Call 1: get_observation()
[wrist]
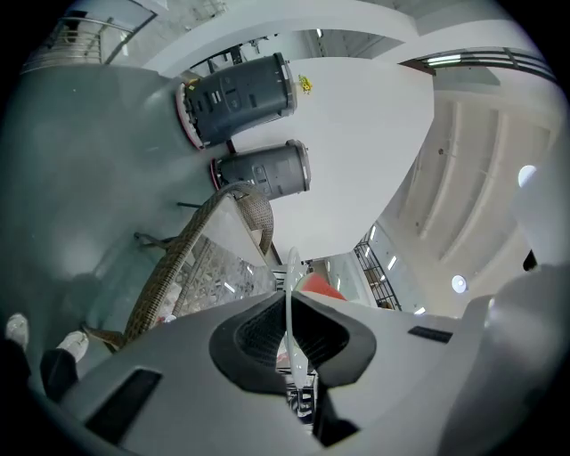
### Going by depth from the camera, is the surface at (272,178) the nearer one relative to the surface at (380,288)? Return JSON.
{"value": true}

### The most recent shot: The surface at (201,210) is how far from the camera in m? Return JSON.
{"value_m": 0.32}

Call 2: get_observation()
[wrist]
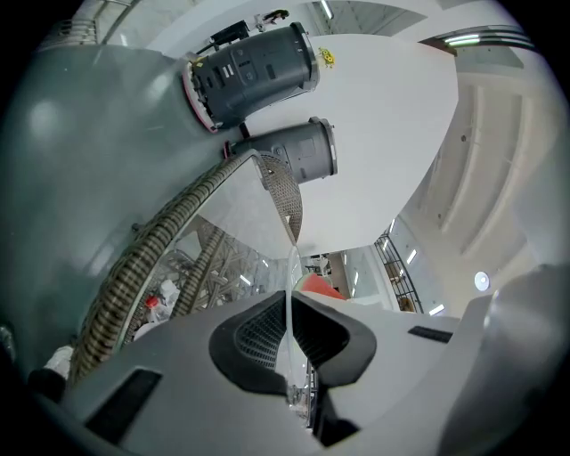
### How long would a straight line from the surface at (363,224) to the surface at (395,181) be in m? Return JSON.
{"value_m": 1.02}

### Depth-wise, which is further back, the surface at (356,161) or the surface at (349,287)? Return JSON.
{"value": "surface at (349,287)"}

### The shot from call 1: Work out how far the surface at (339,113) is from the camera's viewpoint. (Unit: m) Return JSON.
{"value_m": 1.38}

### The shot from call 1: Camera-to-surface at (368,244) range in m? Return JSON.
{"value_m": 5.41}

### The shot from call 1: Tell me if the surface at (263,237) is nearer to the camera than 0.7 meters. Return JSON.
{"value": false}

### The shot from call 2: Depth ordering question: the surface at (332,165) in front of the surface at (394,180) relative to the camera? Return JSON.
{"value": true}

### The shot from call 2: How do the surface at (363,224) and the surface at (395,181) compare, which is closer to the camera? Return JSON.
{"value": "surface at (395,181)"}

